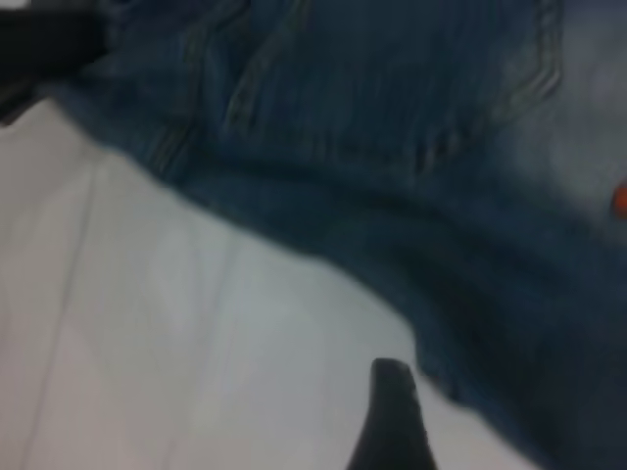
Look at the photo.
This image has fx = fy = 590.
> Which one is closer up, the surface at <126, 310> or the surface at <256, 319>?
surface at <256, 319>
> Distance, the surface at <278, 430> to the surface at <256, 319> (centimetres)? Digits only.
5.9
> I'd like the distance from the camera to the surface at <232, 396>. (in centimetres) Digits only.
32.7
